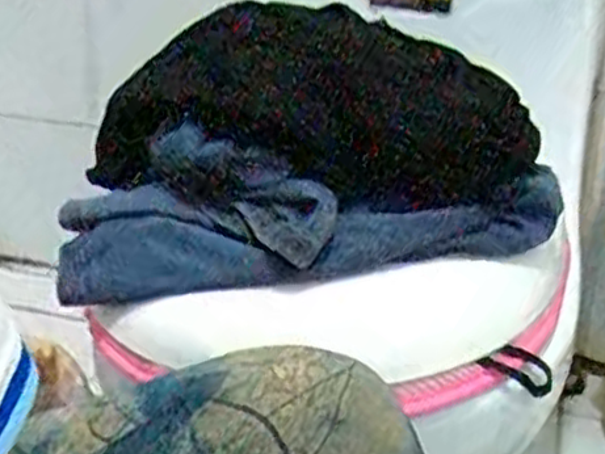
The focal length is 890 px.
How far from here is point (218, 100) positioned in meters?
0.563

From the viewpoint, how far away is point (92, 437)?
37.6 centimetres

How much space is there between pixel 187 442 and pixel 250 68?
0.897 ft

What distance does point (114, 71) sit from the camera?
123.9 centimetres

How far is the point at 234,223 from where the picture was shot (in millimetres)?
535

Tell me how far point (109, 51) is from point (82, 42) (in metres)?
0.043

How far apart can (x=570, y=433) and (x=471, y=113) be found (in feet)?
2.268

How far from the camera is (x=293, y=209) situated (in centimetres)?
52.9

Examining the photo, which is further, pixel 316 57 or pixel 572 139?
pixel 572 139

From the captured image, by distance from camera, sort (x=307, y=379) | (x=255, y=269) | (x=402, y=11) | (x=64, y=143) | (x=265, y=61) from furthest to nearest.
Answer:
(x=64, y=143), (x=402, y=11), (x=265, y=61), (x=255, y=269), (x=307, y=379)

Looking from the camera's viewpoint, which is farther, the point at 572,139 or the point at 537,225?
the point at 572,139

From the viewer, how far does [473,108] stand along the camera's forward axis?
1.877 ft

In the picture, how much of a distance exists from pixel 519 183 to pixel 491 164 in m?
0.021

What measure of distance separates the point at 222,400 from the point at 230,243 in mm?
160

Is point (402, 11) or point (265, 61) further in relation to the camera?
point (402, 11)

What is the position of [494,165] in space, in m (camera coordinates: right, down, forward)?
(0.120, -0.038, 0.559)

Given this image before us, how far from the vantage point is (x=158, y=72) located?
1.900ft

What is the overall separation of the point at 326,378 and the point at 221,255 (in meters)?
0.150

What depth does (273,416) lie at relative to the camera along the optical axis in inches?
14.62

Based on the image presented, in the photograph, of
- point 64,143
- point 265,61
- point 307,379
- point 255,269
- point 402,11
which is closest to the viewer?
point 307,379

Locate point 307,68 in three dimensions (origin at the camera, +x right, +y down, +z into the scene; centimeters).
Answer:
(0.3, -10.0, 56.6)

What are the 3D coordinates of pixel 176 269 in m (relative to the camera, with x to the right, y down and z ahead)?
(-0.074, 0.025, 0.516)

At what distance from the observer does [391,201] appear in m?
0.535
